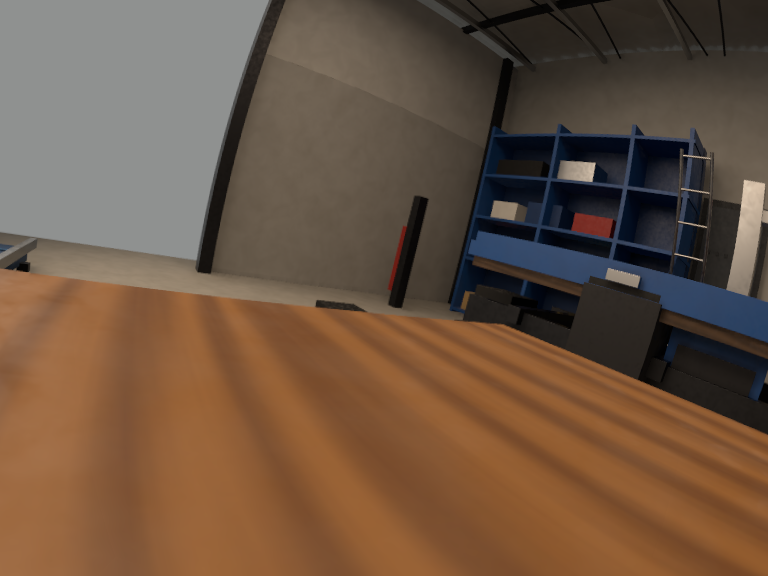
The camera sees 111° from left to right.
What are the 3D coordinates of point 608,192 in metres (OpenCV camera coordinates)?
(3.026, -1.287, 4.671)

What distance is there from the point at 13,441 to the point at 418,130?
21.622 ft

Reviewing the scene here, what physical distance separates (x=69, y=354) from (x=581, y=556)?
0.184 m

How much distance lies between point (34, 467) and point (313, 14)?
6083 mm

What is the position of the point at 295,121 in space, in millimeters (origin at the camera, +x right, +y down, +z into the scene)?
(-1200, -2257, 4981)

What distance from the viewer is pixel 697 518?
9.7 cm

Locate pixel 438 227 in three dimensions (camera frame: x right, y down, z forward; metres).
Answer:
(0.946, -1.050, 6.804)

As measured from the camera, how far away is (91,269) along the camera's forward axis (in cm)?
336.2

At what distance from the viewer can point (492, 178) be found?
6.199 meters

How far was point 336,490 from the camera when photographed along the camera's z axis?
0.318ft

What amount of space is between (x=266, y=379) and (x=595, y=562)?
0.136 m

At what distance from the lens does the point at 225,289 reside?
4141 millimetres

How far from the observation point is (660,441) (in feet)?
0.558

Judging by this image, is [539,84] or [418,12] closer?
[418,12]

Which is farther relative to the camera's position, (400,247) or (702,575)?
(400,247)

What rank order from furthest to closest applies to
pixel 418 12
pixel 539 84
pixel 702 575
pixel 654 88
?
pixel 539 84, pixel 418 12, pixel 654 88, pixel 702 575

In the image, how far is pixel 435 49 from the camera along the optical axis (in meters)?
5.855

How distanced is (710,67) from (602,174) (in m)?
2.658

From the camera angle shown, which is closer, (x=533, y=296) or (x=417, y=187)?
(x=533, y=296)

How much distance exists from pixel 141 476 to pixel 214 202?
16.448 feet

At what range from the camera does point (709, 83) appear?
390.5 centimetres

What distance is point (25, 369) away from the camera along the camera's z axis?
3.74 inches

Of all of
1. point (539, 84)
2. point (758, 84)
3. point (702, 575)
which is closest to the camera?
point (702, 575)
